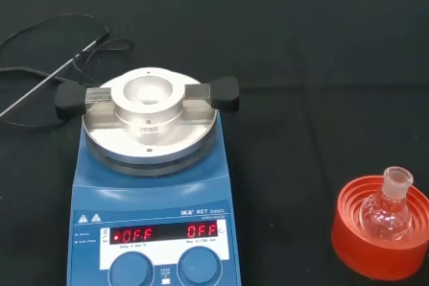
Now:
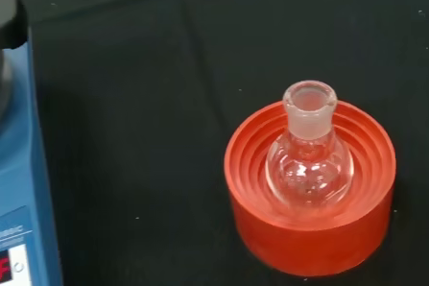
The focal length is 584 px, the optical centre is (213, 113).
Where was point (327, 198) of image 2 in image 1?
[393, 235]
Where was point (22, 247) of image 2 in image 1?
[224, 220]
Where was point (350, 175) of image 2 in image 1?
[408, 225]
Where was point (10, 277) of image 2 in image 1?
[216, 235]
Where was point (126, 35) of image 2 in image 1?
[265, 112]
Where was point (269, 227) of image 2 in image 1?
[360, 242]
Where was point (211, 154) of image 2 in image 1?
[318, 198]
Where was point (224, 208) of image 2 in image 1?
[325, 231]
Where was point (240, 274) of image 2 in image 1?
[332, 269]
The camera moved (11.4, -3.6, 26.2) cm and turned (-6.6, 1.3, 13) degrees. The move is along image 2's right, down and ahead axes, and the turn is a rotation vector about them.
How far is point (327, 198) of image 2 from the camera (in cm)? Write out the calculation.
In image 1: (393, 235)
Lens distortion: small
Corrected for the turn = (393, 235) rotated by (6.6, -1.3, -13) degrees = (391, 125)
Shift in y = 125 − 198 = -73 px
Pixels from centre = 125 − 113 = 12 px
Depth = (focal length × move down − pixels from centre × move ahead) ÷ shift = (584 × (-3.6) − 12 × 26.2) ÷ (-73) = (-2102.4 − 314.4) ÷ (-73) = -2416.8 ÷ (-73) = 33.1 cm
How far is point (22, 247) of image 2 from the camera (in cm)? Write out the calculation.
In image 1: (224, 220)
Lens distortion: small
Corrected for the turn = (224, 220) rotated by (6.6, -1.3, -13) degrees = (227, 149)
Shift in x = 227 − 22 = 205 px
Pixels from centre = 227 − 213 = 14 px
Depth = (focal length × move right − pixels from centre × move ahead) ÷ shift = (584 × 11.4 − 14 × 26.2) ÷ 205 = (6657.6 − 366.8) ÷ 205 = 6290.8 ÷ 205 = 30.7 cm
